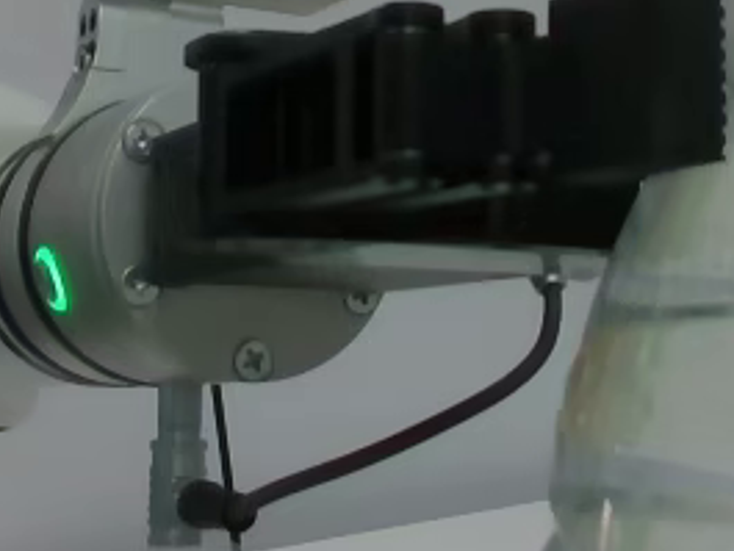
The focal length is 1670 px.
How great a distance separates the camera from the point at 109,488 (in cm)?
77.4

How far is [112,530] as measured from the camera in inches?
30.65

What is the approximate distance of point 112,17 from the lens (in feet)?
1.047

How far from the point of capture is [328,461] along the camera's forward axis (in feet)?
2.603

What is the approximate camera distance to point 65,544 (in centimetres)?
77.6

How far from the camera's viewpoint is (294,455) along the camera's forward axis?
2.597 feet

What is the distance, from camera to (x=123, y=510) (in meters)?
0.777
